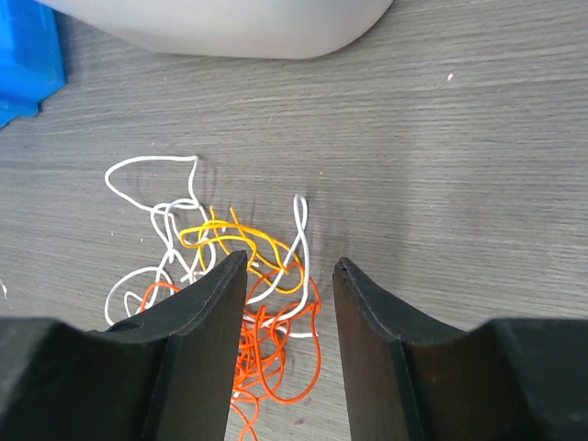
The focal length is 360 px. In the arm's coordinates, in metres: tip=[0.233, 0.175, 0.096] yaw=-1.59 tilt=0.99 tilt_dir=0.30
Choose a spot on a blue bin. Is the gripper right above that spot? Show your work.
Blue bin: pixel (31, 62)
Spot straight below the gripper: (346, 254)
Gap right in the image ≈ -0.244 m
Gap up in the image ≈ 0.149 m
Image right, in the arm's axes = (cos(yaw), sin(yaw)) = (cos(-1.59), sin(-1.59)) = (-0.019, -1.000)
Image up, in the arm's axes = (-sin(yaw), cos(yaw)) = (1.000, -0.019)
Move = gap right × image right + gap up × image up = -0.244 × (-0.019, -1.000) + 0.149 × (1.000, -0.019) = (0.154, 0.241) m
New position = tip + move = (0.233, 0.175) + (0.154, 0.241) = (0.387, 0.416) m
Length of the move = √(0.154² + 0.241²) = 0.286 m
Lined up (within 0.02 m)? 0.286 ≥ 0.02, so no
